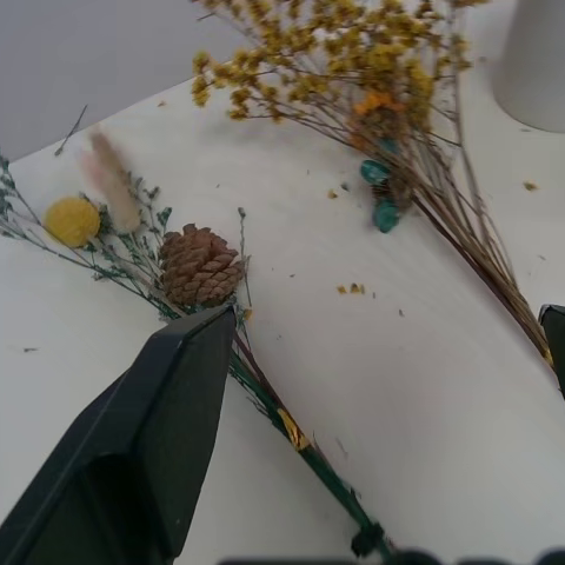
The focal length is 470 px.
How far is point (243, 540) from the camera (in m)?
0.181
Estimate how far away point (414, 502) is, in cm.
18.7
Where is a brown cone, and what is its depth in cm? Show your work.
Pixel: (203, 276)
Edge pixels: (161, 264), (243, 264)
Apparent span = 243 - 161 = 82 px
True span ≈ 3.8 cm
Distance from the camera = focal length * true span / apparent span = 470 * 3.8 / 82 = 21.8 cm
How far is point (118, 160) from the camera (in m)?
0.281
